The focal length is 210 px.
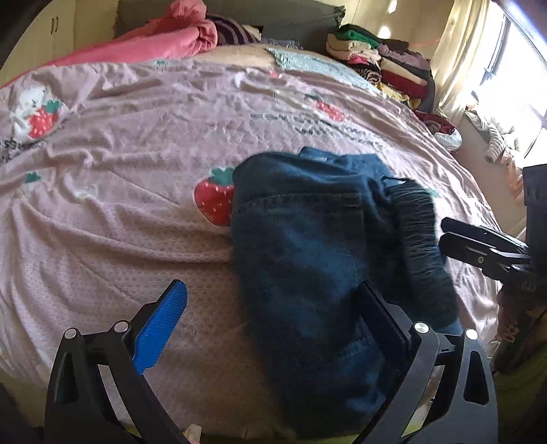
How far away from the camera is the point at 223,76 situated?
12.83 inches

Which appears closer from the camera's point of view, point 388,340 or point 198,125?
point 388,340

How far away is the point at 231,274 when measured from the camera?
134 mm

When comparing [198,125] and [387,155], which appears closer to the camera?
[198,125]

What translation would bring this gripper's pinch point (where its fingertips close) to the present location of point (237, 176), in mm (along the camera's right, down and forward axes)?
(-24, -70, 17)

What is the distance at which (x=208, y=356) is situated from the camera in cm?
10.3

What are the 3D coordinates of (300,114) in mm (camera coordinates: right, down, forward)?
(46, -173, 296)

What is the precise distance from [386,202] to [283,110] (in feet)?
0.790

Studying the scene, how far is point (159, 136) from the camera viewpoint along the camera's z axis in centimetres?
20.9

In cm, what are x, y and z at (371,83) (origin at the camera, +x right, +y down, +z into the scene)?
(77.8, -110.0, 122.4)

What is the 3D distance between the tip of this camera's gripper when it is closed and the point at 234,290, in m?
0.024

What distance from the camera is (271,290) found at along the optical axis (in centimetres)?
10.6

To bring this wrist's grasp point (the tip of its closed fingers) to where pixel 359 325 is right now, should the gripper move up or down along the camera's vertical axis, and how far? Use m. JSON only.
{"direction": "down", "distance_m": 0.019}

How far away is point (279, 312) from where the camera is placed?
3.92 inches

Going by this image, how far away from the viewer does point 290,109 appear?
11.93 inches

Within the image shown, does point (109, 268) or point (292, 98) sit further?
point (292, 98)

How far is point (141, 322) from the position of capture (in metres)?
0.067

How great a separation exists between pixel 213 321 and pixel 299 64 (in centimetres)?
99.3

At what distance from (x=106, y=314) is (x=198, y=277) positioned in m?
0.073

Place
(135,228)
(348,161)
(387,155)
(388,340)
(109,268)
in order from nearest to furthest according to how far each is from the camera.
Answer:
(388,340), (109,268), (135,228), (348,161), (387,155)

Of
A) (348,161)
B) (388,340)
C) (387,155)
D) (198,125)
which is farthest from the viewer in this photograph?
(387,155)

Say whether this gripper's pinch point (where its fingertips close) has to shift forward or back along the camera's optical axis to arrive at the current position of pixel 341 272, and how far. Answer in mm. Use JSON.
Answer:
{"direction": "back", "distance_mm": 23}

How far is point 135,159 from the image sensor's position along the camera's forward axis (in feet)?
0.599

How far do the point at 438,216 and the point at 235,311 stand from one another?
11.11 inches

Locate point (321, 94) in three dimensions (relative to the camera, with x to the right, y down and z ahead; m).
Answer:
(0.109, -0.287, 0.389)

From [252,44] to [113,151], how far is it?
1.452 metres

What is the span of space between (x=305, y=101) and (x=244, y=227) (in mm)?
321
